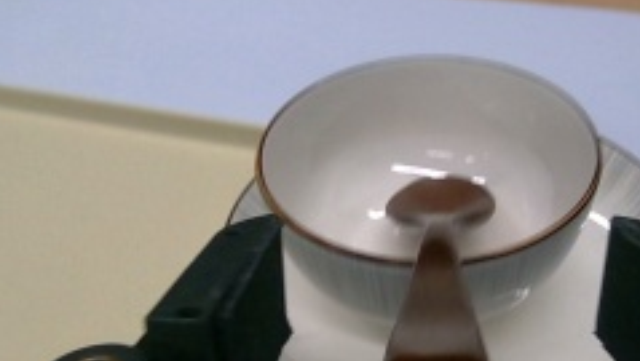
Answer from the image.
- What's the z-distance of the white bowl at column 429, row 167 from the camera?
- ~239 millimeters
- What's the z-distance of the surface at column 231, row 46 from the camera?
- ~434 millimeters
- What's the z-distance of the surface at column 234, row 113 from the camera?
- ~365 millimeters
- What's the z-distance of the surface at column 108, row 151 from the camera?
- ~342 millimeters
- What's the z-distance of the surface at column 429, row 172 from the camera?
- ~238 millimeters
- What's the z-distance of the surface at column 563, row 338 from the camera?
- ~203 millimeters
